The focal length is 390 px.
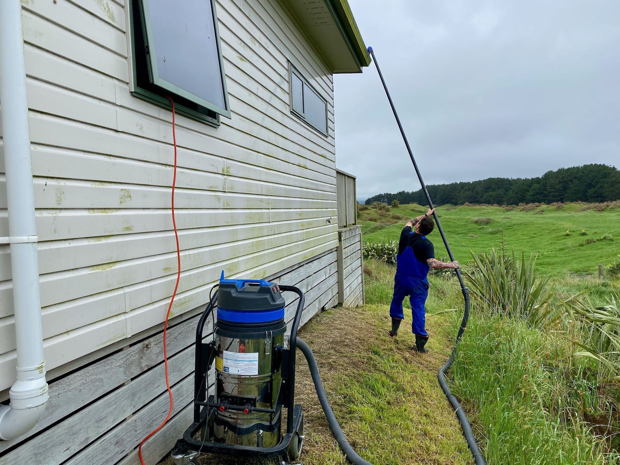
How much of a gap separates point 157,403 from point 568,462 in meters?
2.98

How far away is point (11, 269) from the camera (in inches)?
60.1

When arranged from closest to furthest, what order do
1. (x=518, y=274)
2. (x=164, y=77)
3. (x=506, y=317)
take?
(x=164, y=77), (x=506, y=317), (x=518, y=274)

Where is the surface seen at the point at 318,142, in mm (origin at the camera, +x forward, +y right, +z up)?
(6758, 146, 1547)

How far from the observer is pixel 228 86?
3482mm

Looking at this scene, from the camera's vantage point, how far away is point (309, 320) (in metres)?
6.32

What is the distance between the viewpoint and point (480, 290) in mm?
6629

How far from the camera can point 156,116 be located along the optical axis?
2521 millimetres

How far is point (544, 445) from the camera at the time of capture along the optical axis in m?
3.08

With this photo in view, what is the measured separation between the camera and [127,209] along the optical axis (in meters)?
2.25

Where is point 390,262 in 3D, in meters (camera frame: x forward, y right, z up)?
(16.94, 3.46, -1.30)

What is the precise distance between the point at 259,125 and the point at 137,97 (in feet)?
6.51

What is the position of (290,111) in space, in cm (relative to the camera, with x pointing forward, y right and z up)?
(533, -26, 165)

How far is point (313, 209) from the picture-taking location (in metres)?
6.32

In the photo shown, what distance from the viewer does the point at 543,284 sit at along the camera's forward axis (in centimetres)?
638

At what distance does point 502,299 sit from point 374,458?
165 inches

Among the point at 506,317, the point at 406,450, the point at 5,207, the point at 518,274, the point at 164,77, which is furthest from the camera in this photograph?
the point at 518,274

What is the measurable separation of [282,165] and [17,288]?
12.1 ft

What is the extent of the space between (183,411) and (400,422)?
1.84 metres

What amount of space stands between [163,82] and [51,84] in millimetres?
698

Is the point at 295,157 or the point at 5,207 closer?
the point at 5,207

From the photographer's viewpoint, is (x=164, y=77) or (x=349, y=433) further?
(x=349, y=433)

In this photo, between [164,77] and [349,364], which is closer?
[164,77]
